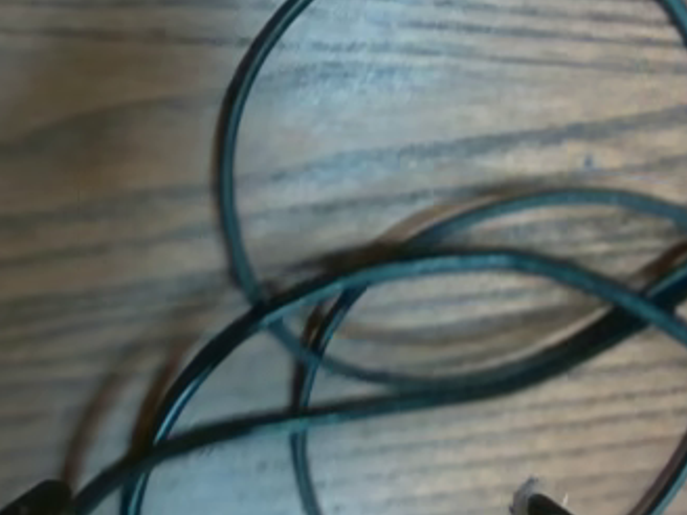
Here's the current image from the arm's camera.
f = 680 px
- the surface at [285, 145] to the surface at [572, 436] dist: 104 mm
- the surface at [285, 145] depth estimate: 145 mm
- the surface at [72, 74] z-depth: 133 mm
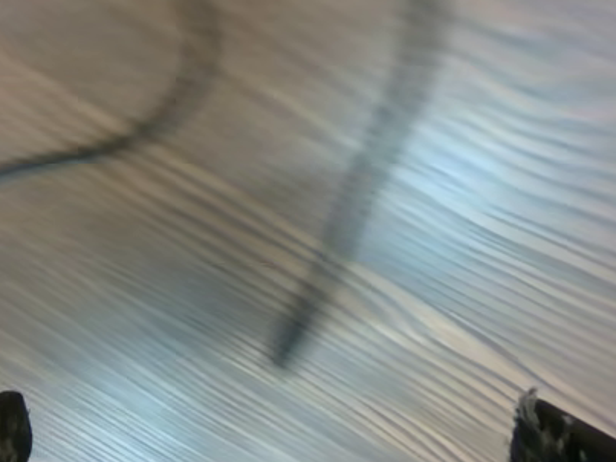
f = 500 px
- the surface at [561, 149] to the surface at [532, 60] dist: 39 mm
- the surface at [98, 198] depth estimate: 211 mm
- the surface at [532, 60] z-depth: 209 mm
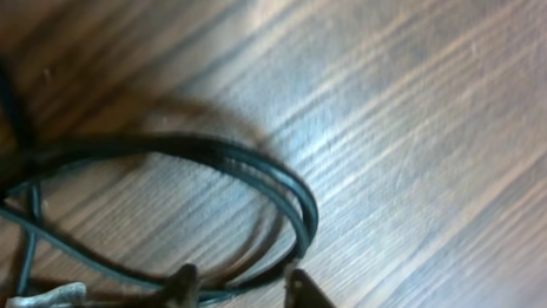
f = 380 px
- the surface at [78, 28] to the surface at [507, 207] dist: 183 mm
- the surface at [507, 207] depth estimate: 178 mm
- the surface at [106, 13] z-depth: 87 mm
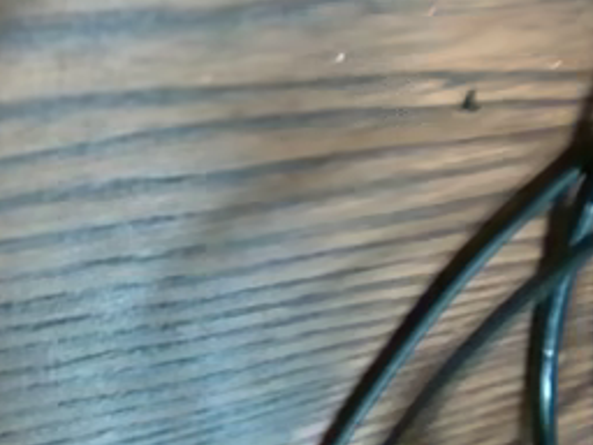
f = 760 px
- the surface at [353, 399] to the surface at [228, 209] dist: 49 mm
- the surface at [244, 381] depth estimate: 125 mm
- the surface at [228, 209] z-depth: 109 mm
